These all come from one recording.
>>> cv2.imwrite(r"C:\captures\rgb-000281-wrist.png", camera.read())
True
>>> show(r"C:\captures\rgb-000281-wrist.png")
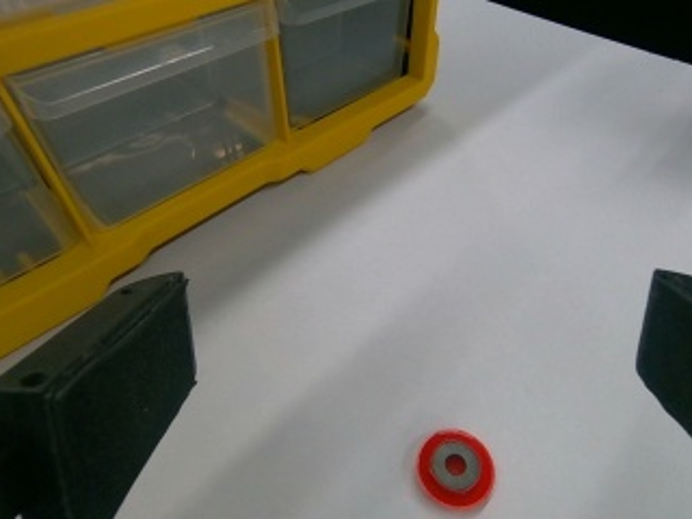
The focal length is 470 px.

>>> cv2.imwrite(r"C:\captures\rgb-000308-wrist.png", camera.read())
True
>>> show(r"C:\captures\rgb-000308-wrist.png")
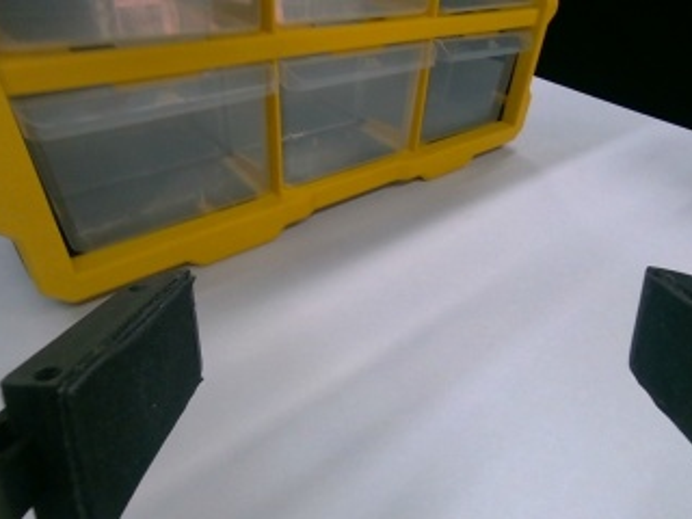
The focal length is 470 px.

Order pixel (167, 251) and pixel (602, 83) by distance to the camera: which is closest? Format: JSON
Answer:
{"answer": "pixel (167, 251)"}
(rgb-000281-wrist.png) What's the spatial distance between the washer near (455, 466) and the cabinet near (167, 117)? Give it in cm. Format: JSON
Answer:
{"answer_cm": 20.0}
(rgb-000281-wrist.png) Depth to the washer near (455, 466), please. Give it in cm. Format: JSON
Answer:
{"answer_cm": 17.5}
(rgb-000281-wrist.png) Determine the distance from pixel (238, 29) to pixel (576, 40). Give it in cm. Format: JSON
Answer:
{"answer_cm": 37.1}
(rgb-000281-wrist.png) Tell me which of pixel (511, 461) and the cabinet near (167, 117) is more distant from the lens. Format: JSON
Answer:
{"answer": "cabinet near (167, 117)"}
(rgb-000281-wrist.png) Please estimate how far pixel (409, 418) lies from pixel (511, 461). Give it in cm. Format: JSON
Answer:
{"answer_cm": 4.3}
